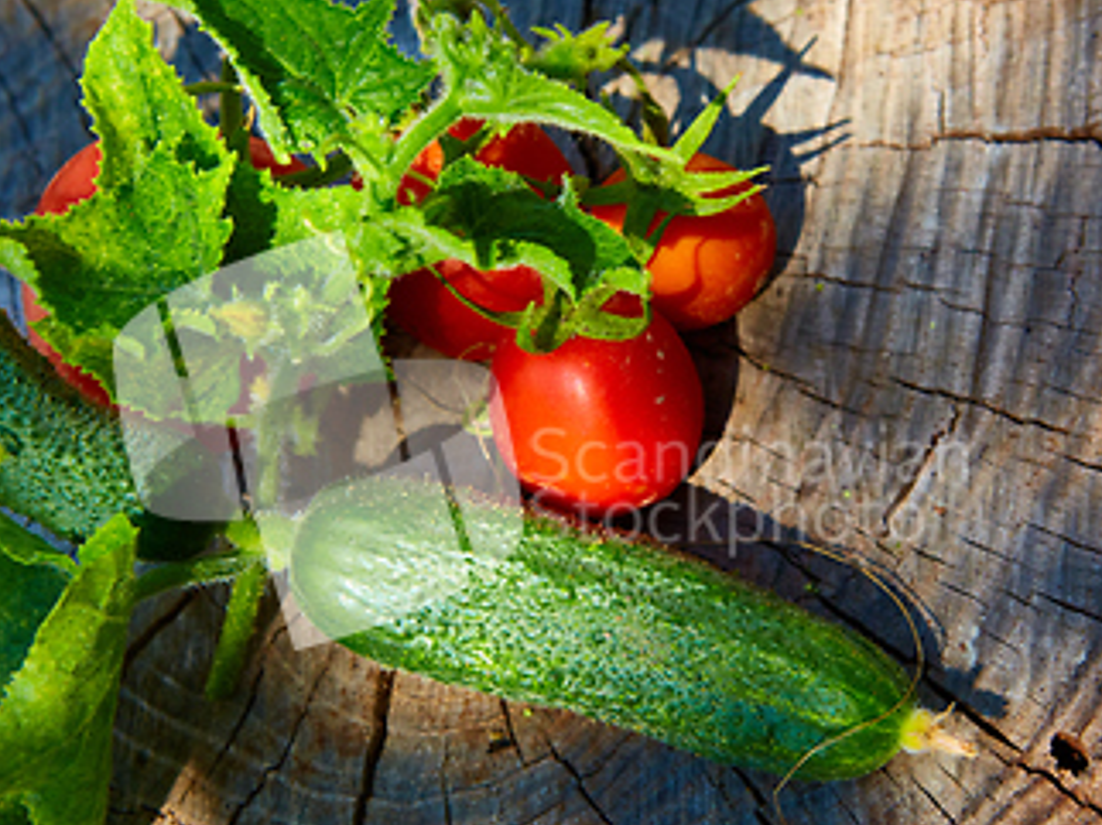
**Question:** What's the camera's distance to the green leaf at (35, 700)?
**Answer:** 21.0 centimetres.

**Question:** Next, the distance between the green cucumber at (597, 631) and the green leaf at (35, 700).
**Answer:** 8.6 centimetres.

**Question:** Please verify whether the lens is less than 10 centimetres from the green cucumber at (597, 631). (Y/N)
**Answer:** N.

